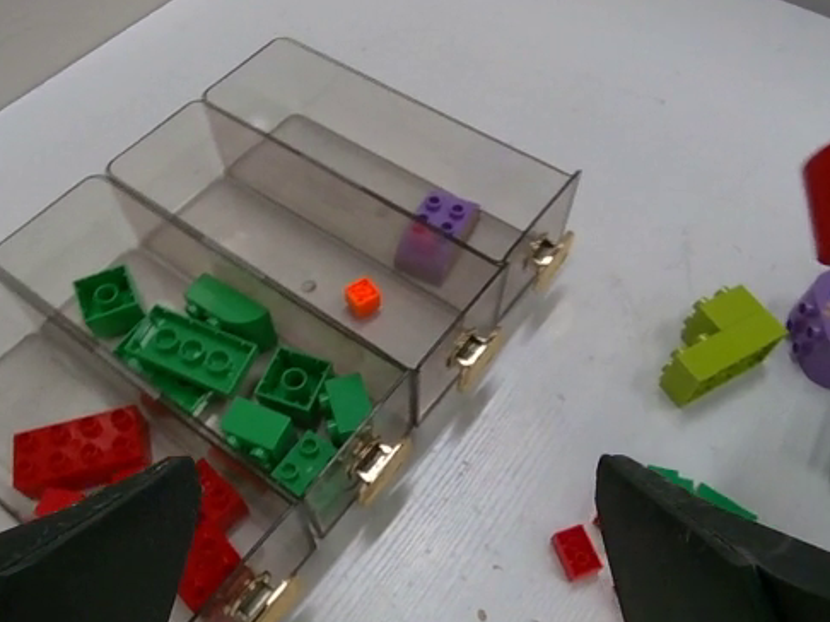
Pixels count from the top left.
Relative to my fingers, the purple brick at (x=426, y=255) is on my right.
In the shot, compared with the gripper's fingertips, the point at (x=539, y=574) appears lower.
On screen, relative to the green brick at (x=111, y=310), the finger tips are lower.
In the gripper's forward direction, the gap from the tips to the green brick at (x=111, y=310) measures 0.197 metres.
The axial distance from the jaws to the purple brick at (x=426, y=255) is 0.223 metres.
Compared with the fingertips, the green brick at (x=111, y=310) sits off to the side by 0.169 metres left.
